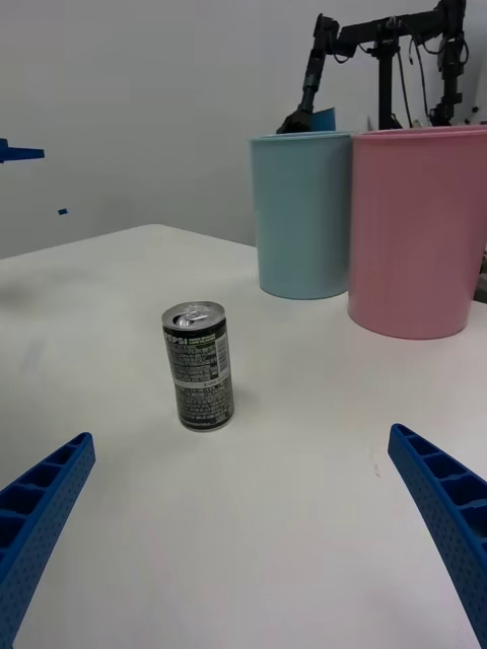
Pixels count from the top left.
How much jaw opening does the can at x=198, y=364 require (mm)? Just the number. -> 49
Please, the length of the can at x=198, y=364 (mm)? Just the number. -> 113
